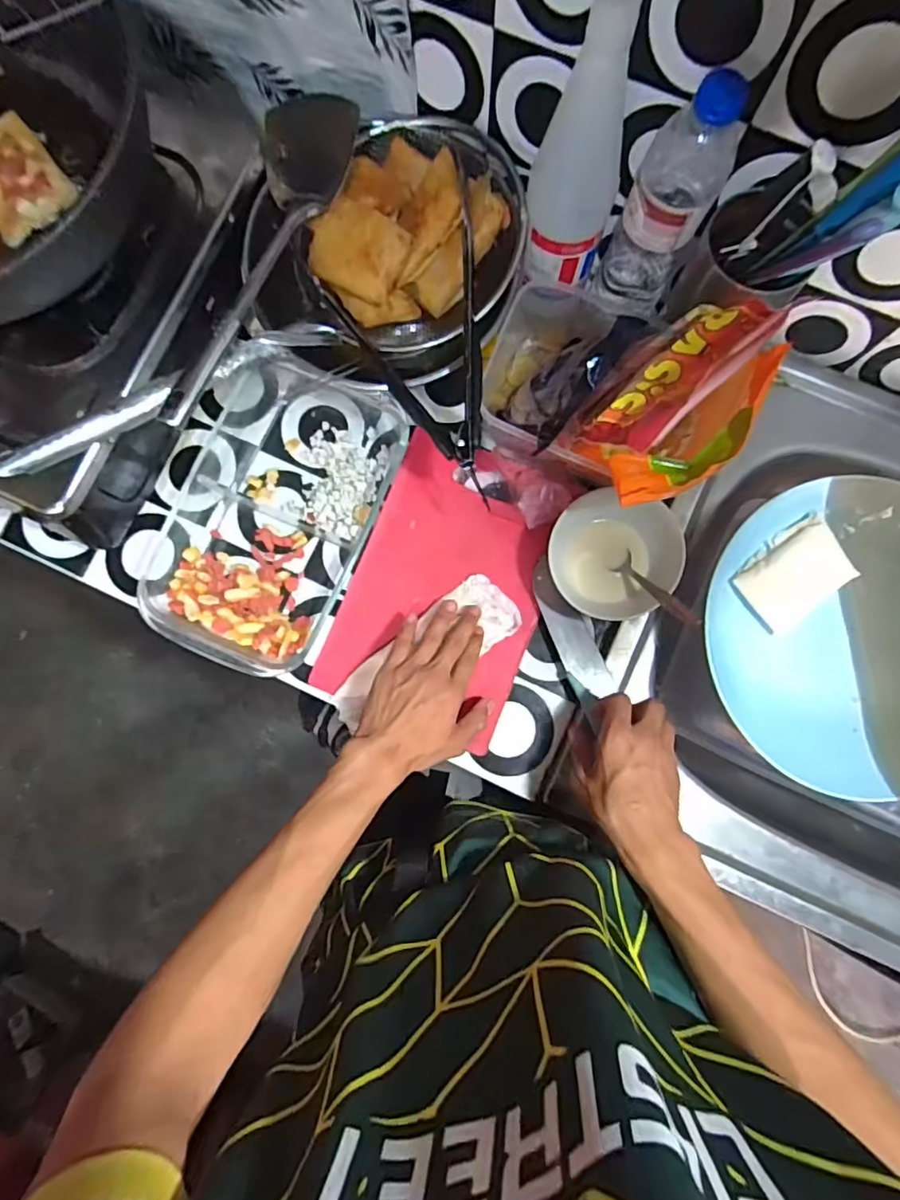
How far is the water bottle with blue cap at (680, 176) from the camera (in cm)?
44.4
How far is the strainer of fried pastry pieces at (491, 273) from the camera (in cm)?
49.1
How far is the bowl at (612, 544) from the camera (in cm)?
50.5
